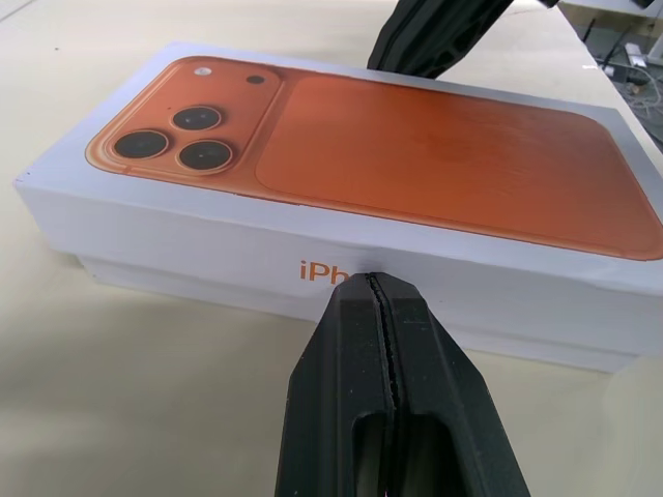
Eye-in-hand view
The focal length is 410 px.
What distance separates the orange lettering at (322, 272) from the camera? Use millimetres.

~101 mm

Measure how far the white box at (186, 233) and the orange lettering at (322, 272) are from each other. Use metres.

~0.035 m

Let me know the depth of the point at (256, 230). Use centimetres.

~9.4 cm

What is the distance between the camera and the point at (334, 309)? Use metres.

~0.078 m

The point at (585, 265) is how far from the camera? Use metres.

~0.092 m

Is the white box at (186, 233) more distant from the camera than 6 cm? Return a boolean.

true

